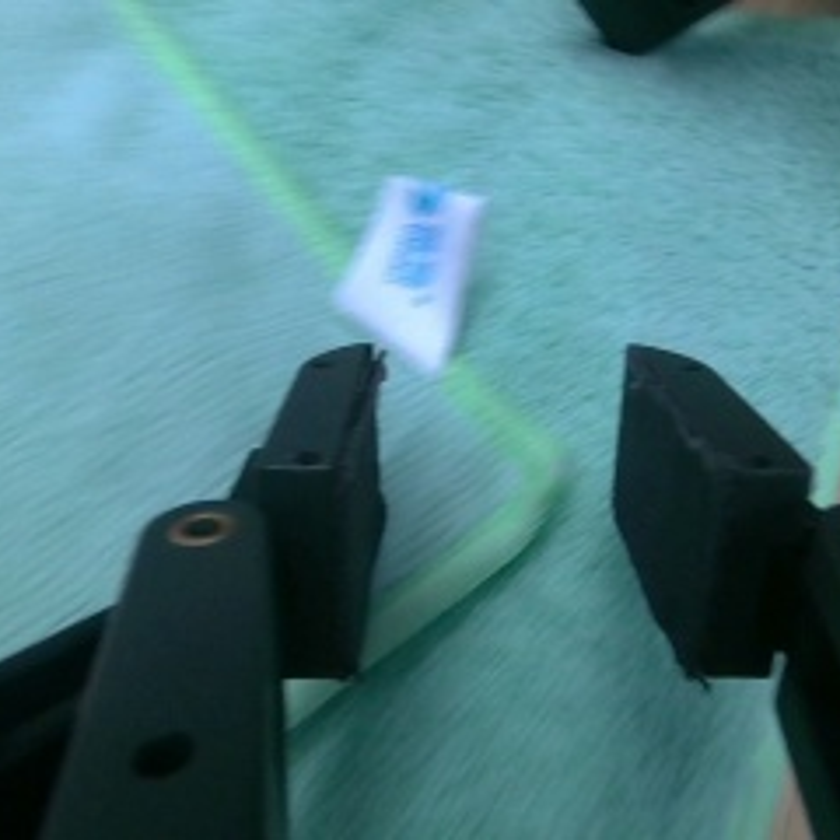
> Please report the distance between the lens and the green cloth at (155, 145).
0.162 m
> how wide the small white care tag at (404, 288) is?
0.022 m
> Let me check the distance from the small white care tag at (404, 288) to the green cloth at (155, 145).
0.066 m
